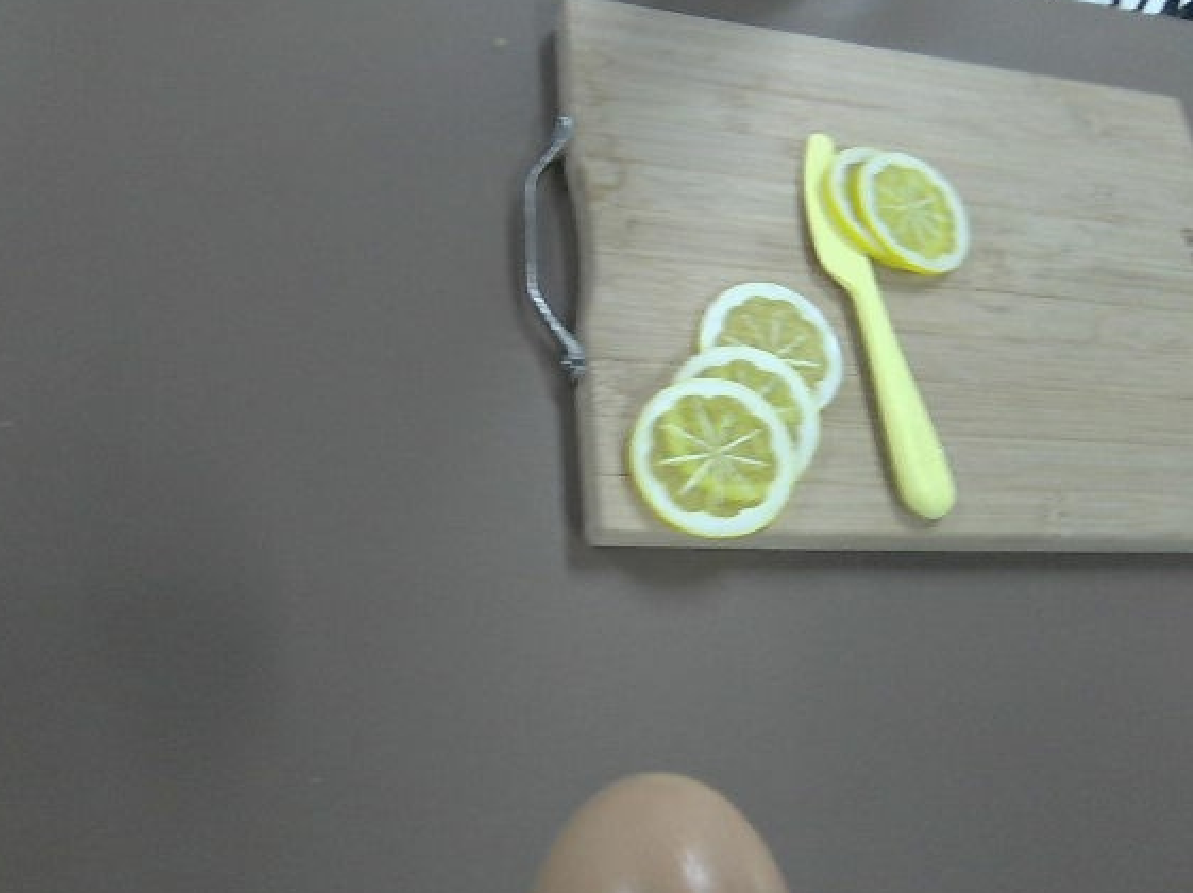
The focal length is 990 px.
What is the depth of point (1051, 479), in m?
0.390
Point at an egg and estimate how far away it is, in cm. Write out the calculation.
Location: (658, 870)
Opposite edges: (543, 864), (775, 864)
Span in the image = 775 - 543 = 232 px
Actual span ≈ 3.8 cm
Depth = focal length * actual span / span in the image = 990 * 3.8 / 232 = 16.2 cm
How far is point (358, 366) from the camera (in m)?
0.346
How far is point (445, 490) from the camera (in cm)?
33.7
